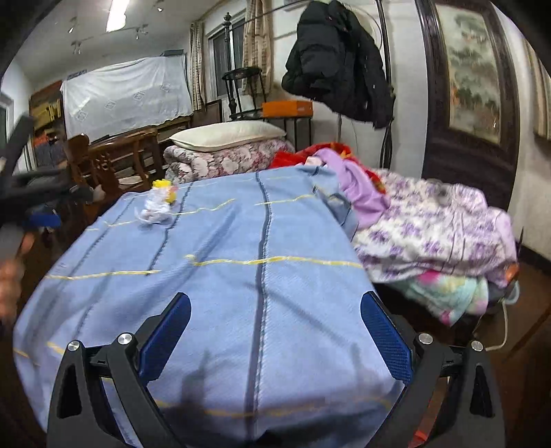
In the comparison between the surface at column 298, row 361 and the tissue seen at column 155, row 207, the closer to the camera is the surface at column 298, row 361.
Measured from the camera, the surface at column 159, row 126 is 248.8 centimeters away.
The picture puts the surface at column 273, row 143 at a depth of 130.9 centimeters.
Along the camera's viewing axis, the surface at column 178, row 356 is 12.6 centimeters out.
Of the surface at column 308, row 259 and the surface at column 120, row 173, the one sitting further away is the surface at column 120, row 173.
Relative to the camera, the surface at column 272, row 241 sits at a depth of 24.7 centimeters.
